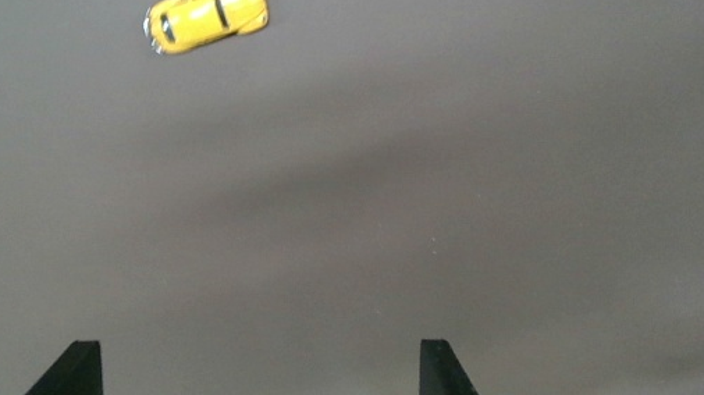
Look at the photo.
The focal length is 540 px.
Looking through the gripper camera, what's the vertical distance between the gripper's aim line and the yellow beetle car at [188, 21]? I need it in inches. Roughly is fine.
6 inches up.

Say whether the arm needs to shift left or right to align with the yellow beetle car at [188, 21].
Left.

